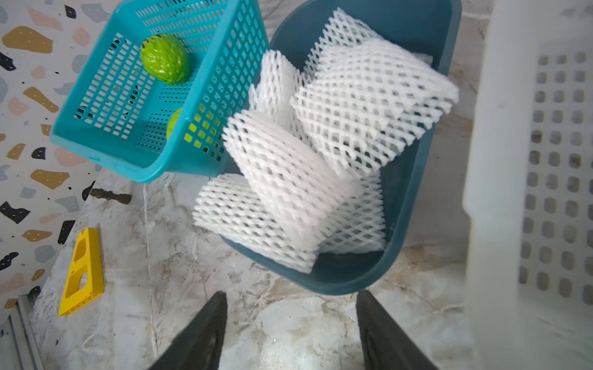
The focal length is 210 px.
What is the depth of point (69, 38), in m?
0.429
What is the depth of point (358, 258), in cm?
16.5
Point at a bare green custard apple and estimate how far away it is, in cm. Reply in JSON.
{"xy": [163, 54], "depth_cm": 34.1}
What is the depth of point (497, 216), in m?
0.075
